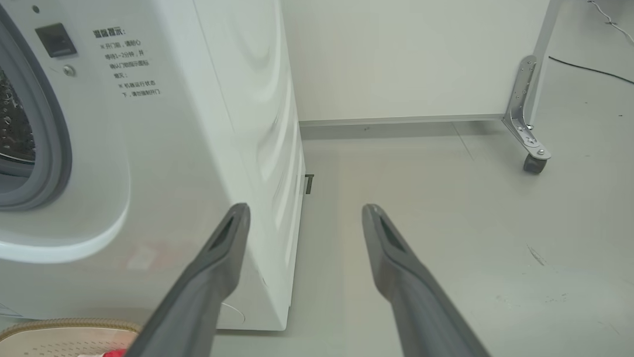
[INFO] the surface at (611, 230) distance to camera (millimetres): 572
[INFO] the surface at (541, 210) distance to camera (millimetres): 630
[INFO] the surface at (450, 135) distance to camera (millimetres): 876
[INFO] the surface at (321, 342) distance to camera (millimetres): 447
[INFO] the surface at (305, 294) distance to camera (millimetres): 513
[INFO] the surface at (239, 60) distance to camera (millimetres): 290
